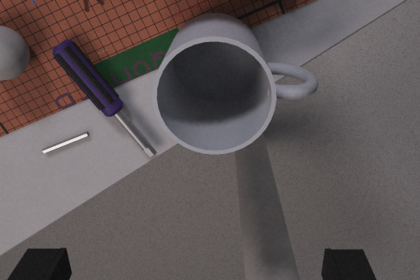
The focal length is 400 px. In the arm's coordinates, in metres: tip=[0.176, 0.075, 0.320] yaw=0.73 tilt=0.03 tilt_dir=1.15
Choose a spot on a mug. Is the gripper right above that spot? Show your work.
Mug: pixel (220, 85)
Spot straight below the gripper: (210, 66)
Gap right in the image ≈ 0.009 m
Gap up in the image ≈ -0.017 m
Image right, in the arm's axes = (cos(yaw), sin(yaw)) = (cos(0.73), sin(0.73)) = (0.745, 0.667)
Image up, in the arm's axes = (-sin(yaw), cos(yaw)) = (-0.667, 0.745)
Move = gap right × image right + gap up × image up = 0.009 × (0.745, 0.667) + (-0.017) × (-0.667, 0.745) = (0.018, -0.007) m
Target = tip + move = (0.176, 0.075) + (0.018, -0.007) = (0.194, 0.068) m
Length of the move = √(0.018² + (-0.007)²) = 0.019 m
Lined up (within 0.02 m)? 0.019 < 0.02, so yes
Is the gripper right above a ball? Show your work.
Ball: pixel (2, 53)
Spot straight below the gripper: (210, 66)
Gap right in the image ≈ -0.157 m
Gap up in the image ≈ 0.020 m
Image right, in the arm's axes = (cos(yaw), sin(yaw)) = (cos(0.73), sin(0.73)) = (0.745, 0.667)
Image up, in the arm's axes = (-sin(yaw), cos(yaw)) = (-0.667, 0.745)
Move = gap right × image right + gap up × image up = -0.157 × (0.745, 0.667) + 0.020 × (-0.667, 0.745) = (-0.130, -0.090) m
Target = tip + move = (0.176, 0.075) + (-0.130, -0.090) = (0.046, -0.015) m
Length of the move = √((-0.130)² + (-0.090)²) = 0.158 m
Lined up (within 0.02 m)? 0.158 ≥ 0.02, so no
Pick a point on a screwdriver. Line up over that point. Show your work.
Screwdriver: pixel (97, 89)
Spot straight below the gripper: (210, 66)
Gap right in the image ≈ -0.095 m
Gap up in the image ≈ -0.015 m
Image right, in the arm's axes = (cos(yaw), sin(yaw)) = (cos(0.73), sin(0.73)) = (0.745, 0.667)
Image up, in the arm's axes = (-sin(yaw), cos(yaw)) = (-0.667, 0.745)
Move = gap right × image right + gap up × image up = -0.095 × (0.745, 0.667) + (-0.015) × (-0.667, 0.745) = (-0.061, -0.075) m
Target = tip + move = (0.176, 0.075) + (-0.061, -0.075) = (0.115, 0.000) m
Length of the move = √((-0.061)² + (-0.075)²) = 0.097 m
Lined up before moving (within 0.02 m)? 0.097 ≥ 0.02, so no
